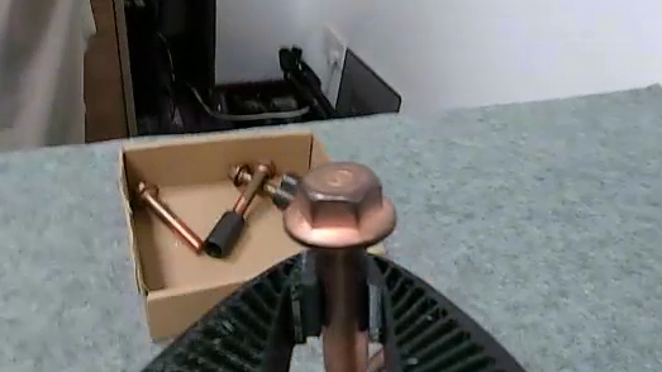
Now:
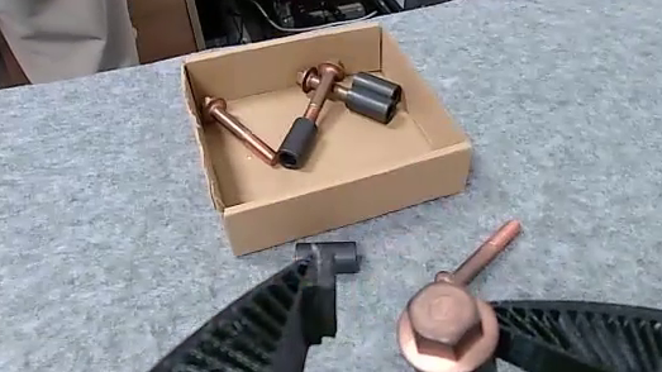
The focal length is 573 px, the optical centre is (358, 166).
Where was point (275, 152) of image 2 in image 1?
[202, 241]
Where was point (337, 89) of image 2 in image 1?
[266, 186]
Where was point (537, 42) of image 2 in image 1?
[450, 159]
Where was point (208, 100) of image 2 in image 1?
[141, 186]
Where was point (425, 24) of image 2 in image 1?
[353, 134]
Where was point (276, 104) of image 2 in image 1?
[207, 195]
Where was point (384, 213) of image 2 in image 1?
hidden
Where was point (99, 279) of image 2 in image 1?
[7, 356]
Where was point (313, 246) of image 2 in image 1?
hidden
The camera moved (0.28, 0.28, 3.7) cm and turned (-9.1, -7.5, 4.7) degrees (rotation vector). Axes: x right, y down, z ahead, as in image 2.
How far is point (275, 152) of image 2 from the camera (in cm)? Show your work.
In image 1: (202, 241)
Lens distortion: small
Without the rotation = (202, 241) rotated by (9.1, 7.5, -4.7) degrees = (284, 158)
Disparity in x = 284 - 275 = 9 px, too small to triangulate
Estimated depth ≈ 41.4 cm
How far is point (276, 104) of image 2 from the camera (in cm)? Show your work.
In image 1: (207, 195)
Lens distortion: small
Without the rotation = (207, 195) rotated by (9.1, 7.5, -4.7) degrees = (284, 113)
Disparity in y = 113 - 104 = 9 px, too small to triangulate
Estimated depth ≈ 46.2 cm
